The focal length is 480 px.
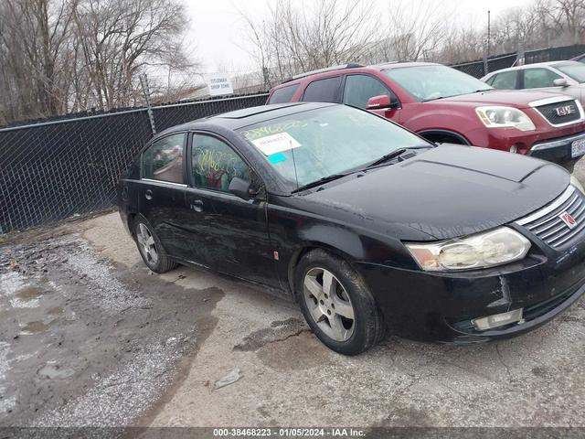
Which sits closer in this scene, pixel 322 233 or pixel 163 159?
pixel 322 233

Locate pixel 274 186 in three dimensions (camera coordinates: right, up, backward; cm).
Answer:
(-12, 23, -330)

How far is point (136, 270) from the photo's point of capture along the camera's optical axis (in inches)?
217

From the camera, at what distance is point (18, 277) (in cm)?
587

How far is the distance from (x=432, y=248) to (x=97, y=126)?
7676 mm

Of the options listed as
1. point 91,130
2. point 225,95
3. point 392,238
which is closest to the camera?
point 392,238

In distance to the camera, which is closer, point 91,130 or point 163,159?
point 163,159

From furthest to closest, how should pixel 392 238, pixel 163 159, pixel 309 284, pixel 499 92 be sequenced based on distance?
pixel 499 92 → pixel 163 159 → pixel 309 284 → pixel 392 238

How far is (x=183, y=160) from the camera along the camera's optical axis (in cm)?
423

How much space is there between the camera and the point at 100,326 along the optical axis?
4.17m

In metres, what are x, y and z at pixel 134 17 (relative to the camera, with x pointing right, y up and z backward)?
(-8.46, 10.82, -25.59)

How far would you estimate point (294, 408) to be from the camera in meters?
2.69

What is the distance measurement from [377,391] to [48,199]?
7.46 metres

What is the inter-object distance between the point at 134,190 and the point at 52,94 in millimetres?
19368

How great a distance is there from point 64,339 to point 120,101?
17083 millimetres

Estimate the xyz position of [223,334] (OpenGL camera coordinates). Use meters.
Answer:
(-0.53, -0.89, -3.68)

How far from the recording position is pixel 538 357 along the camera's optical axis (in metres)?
2.81

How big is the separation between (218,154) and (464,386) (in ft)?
7.98

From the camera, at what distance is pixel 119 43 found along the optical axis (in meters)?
24.5

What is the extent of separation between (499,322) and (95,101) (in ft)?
70.8

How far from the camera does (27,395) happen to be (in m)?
3.24

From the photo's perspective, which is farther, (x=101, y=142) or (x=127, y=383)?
(x=101, y=142)

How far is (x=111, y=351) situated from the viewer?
145 inches
